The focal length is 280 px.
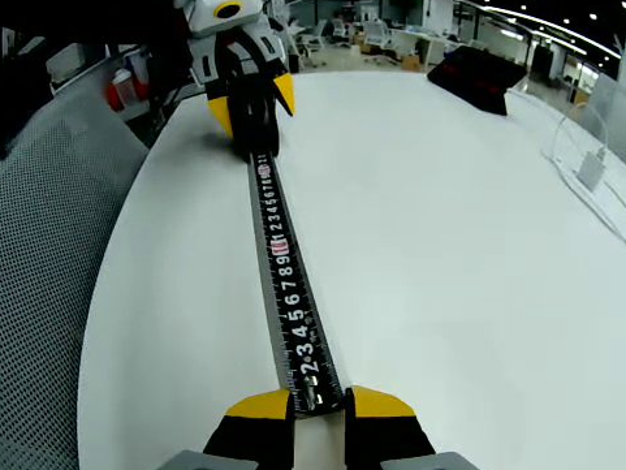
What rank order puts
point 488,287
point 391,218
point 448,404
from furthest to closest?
point 391,218 > point 488,287 > point 448,404

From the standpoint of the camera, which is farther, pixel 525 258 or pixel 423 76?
pixel 423 76

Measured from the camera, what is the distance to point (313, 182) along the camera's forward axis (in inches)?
9.61

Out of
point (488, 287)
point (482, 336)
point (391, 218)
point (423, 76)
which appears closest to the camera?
point (482, 336)

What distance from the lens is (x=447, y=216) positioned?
0.686ft

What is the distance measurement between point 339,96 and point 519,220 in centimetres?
33.9

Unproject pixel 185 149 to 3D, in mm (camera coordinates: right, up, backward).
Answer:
(-164, 113, -318)

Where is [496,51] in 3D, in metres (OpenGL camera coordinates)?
(3.331, 3.498, -3.413)

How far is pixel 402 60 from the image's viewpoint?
3.293 metres

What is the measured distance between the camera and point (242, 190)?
9.51 inches

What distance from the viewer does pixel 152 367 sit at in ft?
0.423

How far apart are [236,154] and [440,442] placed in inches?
12.31

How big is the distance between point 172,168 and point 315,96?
26.5cm

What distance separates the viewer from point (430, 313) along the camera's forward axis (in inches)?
5.93

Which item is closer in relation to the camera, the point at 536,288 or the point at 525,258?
the point at 536,288

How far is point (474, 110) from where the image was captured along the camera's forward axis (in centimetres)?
41.7

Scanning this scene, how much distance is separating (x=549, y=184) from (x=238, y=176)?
37.8 centimetres

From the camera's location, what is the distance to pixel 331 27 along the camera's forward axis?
3.695 metres

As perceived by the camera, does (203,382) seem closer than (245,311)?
Yes

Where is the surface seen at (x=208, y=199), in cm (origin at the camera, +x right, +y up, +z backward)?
(-9.4, 3.2, -23.5)

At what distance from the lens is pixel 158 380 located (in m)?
0.123

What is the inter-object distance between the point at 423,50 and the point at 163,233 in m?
4.497

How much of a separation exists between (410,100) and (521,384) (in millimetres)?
448
